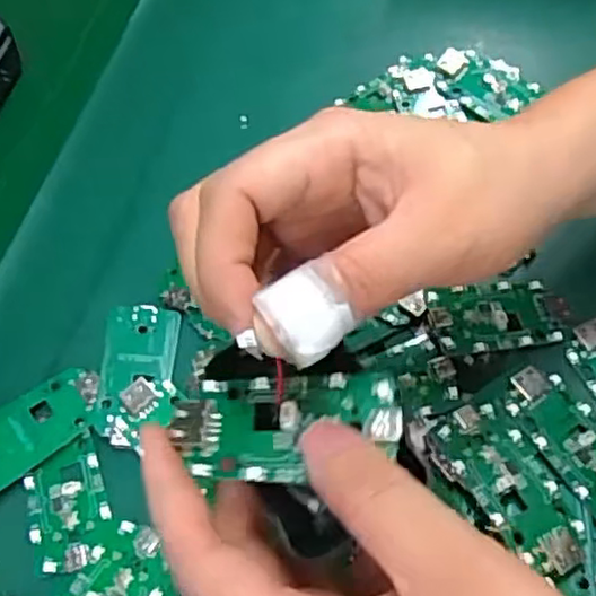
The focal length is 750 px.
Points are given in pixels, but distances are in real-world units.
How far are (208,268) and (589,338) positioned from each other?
7.67 inches

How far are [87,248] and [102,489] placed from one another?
125 millimetres

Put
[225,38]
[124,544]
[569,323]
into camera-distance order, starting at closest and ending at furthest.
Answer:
[124,544]
[569,323]
[225,38]

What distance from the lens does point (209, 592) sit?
181 millimetres

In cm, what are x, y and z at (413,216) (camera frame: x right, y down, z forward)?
(3.1, -2.2, 20.0)

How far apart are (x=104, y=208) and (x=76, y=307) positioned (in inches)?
2.25

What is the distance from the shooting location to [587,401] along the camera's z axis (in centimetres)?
30.8

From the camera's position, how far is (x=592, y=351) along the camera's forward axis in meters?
0.319

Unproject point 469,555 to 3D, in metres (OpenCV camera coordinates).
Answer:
(0.038, 0.057, 0.172)

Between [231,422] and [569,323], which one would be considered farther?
[569,323]

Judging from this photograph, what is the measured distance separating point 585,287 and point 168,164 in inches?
8.37

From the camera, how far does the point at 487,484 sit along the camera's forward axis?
0.922ft

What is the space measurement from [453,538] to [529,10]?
38.0cm

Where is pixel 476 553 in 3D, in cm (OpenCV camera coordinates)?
(4.0, 5.7, 17.2)

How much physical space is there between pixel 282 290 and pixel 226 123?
22.9 cm

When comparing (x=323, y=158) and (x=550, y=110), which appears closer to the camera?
(x=323, y=158)

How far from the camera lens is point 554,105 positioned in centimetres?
23.9

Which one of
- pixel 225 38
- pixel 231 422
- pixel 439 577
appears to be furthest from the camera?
pixel 225 38

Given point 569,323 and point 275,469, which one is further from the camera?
point 569,323

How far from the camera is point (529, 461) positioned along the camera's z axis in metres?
0.291

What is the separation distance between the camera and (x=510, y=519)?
0.278 metres

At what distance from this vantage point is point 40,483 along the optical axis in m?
0.306

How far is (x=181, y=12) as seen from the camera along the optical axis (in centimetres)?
43.0
